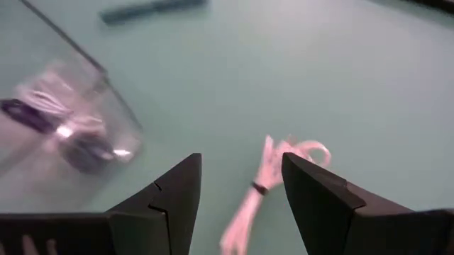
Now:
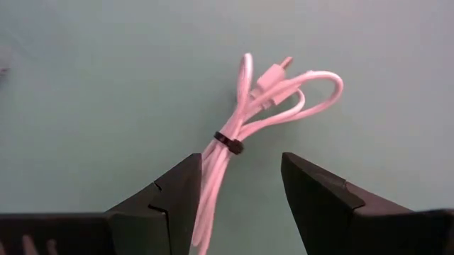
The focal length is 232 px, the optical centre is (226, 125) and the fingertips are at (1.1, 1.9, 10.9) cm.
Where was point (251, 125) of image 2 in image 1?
[271, 178]
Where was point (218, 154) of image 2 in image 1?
[250, 195]
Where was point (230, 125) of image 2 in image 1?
[259, 176]
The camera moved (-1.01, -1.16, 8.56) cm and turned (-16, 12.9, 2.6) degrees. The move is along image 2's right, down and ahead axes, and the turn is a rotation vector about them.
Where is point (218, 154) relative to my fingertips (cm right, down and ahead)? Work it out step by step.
In image 1: (250, 195)
Lens distortion: small
Without the rotation = (250, 195) rotated by (16, -12.9, -2.6) degrees = (199, 128)
Shift in y = 128 - 154 = -26 px
Pixels from centre = 128 - 125 = 3 px
Depth = (focal length · move down - pixels from centre · move ahead) / shift = (232 · (-1.16) - 3 · 8.56) / (-26) = (-269.12 - 25.68) / (-26) = -294.8 / (-26) = 11.3 cm
Right of the camera = (x - centre x) · depth / focal length = (218 - 226) · 11.3 / 232 = -0.4 cm
Down from the camera = (y - centre y) · depth / focal length = (154 - 125) · 11.3 / 232 = 1.4 cm
Offset = (right, down, depth) - fingertips = (-0.4, 1.4, 11.3) - (1.1, 1.9, 10.9) = (-1.5, -0.5, 0.4) cm
Would closing now pinch that exact spot? maybe
